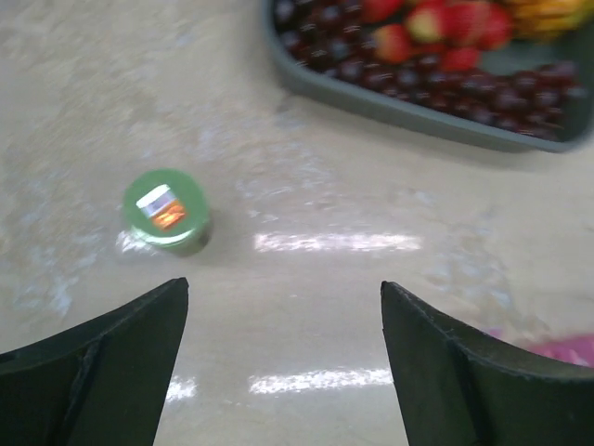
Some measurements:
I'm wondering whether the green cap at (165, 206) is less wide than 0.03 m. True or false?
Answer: false
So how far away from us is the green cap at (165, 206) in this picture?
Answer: Estimated at 9 in.
